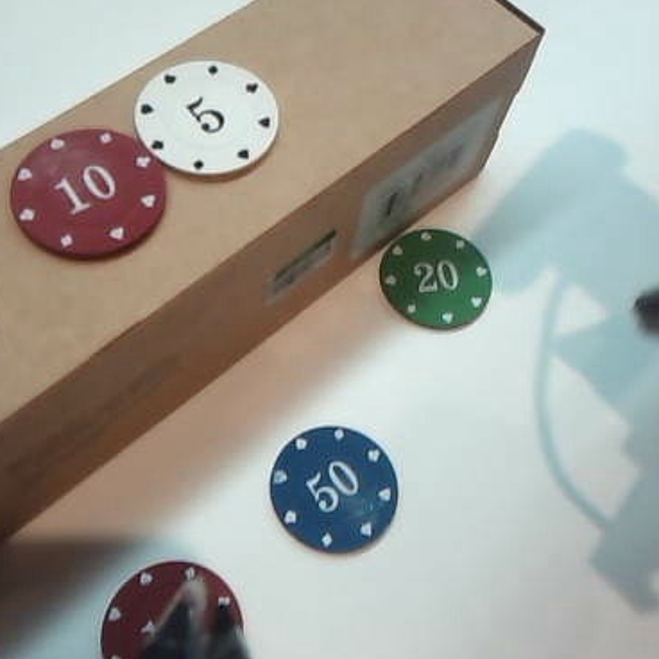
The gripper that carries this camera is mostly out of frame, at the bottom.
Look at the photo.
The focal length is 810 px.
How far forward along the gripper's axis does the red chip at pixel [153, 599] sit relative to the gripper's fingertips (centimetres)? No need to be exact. Only counting the approach direction, the red chip at pixel [153, 599] is forward of the fingertip plane by 9 cm.
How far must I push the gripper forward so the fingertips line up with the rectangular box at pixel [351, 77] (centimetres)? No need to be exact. The forward offset of the rectangular box at pixel [351, 77] from the gripper's fingertips along the gripper's axis is 17 cm.
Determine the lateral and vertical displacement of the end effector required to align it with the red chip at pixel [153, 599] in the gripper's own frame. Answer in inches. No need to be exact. In the tool frame, pointing the fingers straight at the red chip at pixel [153, 599] calls for a shift of 1 in left and 4 in down.
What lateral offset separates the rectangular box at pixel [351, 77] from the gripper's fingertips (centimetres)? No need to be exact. I need to move sideways to line up with the rectangular box at pixel [351, 77], and the move is 3 cm right.
